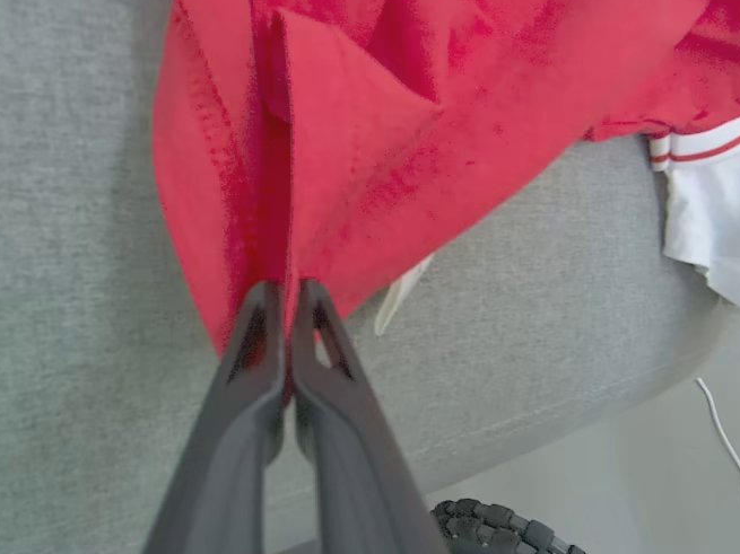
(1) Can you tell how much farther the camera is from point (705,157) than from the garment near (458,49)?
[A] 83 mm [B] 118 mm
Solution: [B]
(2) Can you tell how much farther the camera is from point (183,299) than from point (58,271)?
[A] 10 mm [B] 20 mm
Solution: [B]
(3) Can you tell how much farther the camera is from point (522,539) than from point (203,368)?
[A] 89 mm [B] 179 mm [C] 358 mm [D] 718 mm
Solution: [C]
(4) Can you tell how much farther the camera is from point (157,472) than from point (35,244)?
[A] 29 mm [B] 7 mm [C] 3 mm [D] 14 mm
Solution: [A]
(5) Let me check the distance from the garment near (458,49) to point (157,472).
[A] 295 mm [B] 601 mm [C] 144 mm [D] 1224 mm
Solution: [C]
